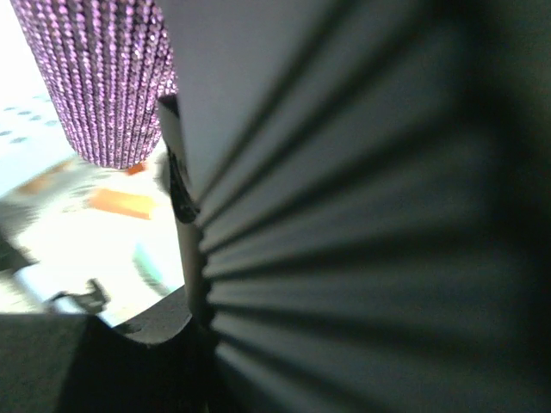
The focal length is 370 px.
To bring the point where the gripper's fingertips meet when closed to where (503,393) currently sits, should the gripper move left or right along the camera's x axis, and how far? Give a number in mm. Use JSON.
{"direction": "right", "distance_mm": 27}

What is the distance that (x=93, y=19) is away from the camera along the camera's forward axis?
80 millimetres

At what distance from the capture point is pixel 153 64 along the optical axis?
9.4 centimetres

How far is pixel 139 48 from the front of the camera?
0.088 m

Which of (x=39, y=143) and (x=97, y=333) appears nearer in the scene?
(x=97, y=333)

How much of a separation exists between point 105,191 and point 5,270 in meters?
0.134

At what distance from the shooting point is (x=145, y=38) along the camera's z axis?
0.086 meters

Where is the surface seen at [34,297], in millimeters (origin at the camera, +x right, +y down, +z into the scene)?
(-243, 92, 360)

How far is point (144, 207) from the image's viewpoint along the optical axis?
0.433 metres

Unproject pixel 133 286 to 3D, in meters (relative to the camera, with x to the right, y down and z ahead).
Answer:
(-0.148, 0.084, 0.380)

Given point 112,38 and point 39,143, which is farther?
point 39,143

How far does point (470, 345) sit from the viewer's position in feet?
0.108

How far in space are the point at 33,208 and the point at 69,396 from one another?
484 millimetres

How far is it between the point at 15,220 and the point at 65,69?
0.412 m

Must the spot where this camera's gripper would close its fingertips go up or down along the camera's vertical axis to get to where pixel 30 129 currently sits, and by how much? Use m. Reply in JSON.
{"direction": "up", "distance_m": 0.115}

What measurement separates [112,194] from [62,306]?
0.168 m

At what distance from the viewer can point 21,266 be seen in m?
0.345

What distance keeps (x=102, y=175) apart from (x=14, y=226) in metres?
0.117

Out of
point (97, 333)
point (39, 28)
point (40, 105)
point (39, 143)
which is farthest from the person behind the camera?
point (40, 105)

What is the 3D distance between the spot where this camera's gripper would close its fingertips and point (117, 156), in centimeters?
6.4

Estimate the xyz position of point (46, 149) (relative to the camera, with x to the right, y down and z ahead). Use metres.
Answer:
(-0.224, -0.056, 0.352)

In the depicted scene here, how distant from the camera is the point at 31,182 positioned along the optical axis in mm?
452

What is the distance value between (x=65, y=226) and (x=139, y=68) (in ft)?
1.280

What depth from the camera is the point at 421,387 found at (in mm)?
31

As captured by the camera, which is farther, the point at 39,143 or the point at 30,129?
the point at 30,129

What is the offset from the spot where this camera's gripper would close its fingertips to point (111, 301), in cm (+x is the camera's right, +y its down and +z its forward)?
(-15.8, 7.6, 21.8)

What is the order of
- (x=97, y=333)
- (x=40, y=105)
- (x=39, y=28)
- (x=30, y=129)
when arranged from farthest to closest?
(x=40, y=105), (x=30, y=129), (x=39, y=28), (x=97, y=333)
